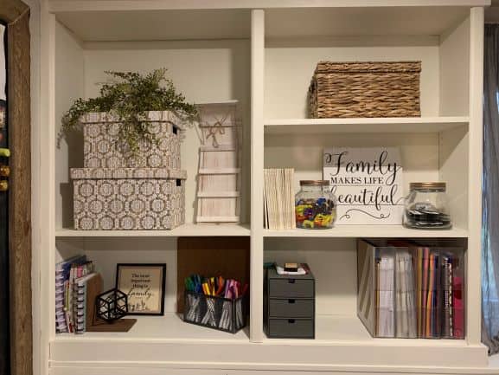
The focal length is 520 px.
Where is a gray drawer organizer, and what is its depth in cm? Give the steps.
Pixel: (289, 306)
Opposite edges: (285, 274), (293, 338)
Size in the image = sqrt((293 - 285)^2 + (338 - 274)^2) = 64 px
Actual size ≈ 19.8 cm
Distance from the camera = focal length * actual size / size in the image = 520 * 19.8 / 64 = 160.9 cm
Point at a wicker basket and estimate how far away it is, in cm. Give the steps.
Pixel: (365, 89)
Opposite edges: (309, 92), (419, 87)
Size in the image = sqrt((419 - 309)^2 + (92 - 87)^2) = 110 px
Actual size ≈ 34.4 cm
Distance from the camera = focal length * actual size / size in the image = 520 * 34.4 / 110 = 162.6 cm
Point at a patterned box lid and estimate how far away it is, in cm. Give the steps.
Pixel: (126, 173)
Opposite edges: (70, 173), (186, 173)
Size in the image = 186 - 70 = 116 px
Actual size ≈ 36.5 cm
Distance from the camera = focal length * actual size / size in the image = 520 * 36.5 / 116 = 163.6 cm
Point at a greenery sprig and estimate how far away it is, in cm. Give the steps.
Pixel: (133, 105)
Opposite edges: (64, 115), (194, 105)
Size in the image = sqrt((194 - 64)^2 + (115 - 105)^2) = 130 px
Actual size ≈ 42.0 cm
Distance from the camera = focal length * actual size / size in the image = 520 * 42.0 / 130 = 168.0 cm
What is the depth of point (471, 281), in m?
1.586
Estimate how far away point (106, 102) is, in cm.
169.9
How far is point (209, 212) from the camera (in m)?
1.823
